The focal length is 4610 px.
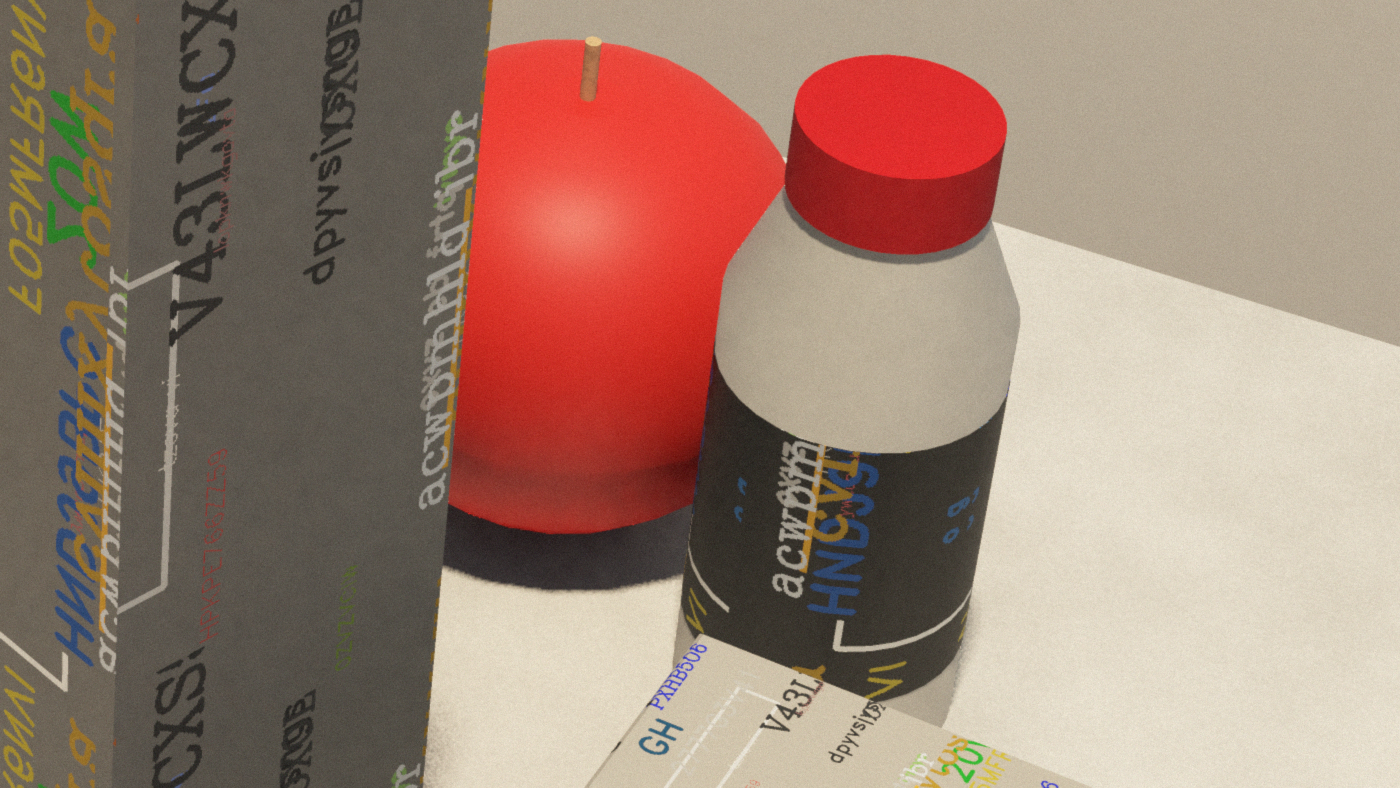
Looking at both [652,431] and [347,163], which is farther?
[652,431]

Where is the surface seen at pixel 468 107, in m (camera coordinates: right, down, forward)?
(-0.028, -0.035, 0.564)

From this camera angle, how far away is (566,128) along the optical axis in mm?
695

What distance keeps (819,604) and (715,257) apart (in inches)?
2.23

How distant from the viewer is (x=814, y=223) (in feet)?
2.113

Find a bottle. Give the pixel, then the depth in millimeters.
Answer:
(859, 391), 648 millimeters

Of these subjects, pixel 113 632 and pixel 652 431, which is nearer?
pixel 113 632

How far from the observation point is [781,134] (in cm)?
115.5

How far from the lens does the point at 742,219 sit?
697mm

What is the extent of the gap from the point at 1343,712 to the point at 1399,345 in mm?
415

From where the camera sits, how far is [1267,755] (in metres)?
0.709

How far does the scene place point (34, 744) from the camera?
0.593 metres

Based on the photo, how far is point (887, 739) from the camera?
23.62 inches

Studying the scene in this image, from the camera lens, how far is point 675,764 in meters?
0.592

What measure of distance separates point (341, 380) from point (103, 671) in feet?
0.153

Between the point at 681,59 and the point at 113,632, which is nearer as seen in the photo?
the point at 113,632

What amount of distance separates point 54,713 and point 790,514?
12.6cm

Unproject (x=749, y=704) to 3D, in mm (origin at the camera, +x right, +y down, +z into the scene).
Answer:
(6, 41, 602)
